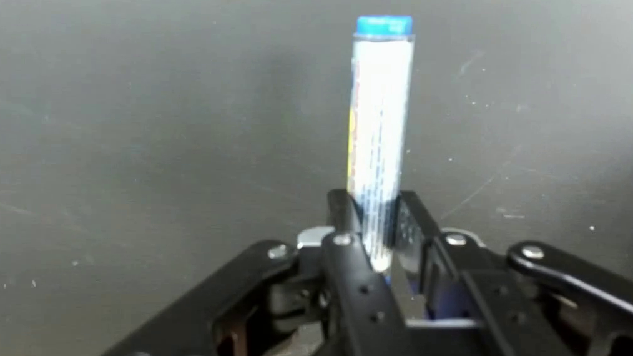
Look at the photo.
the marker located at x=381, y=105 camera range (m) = 0.15
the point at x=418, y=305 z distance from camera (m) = 0.29
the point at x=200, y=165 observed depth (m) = 0.25
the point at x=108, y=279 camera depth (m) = 0.27
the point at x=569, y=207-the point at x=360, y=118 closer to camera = point at x=360, y=118
